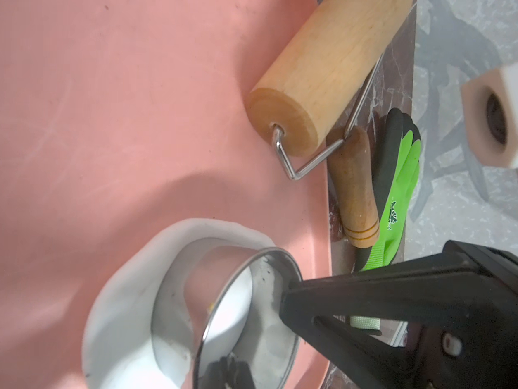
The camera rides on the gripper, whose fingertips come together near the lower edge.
What is the wooden roller near (304, 91)'s position relative to the fingertips, in the tool frame?
Move the gripper 3.2cm right, 8.0cm up and 6.2cm forward.
What's the fingertip-to-target distance if the target is the pink tray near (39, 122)?
It measures 9.4cm.
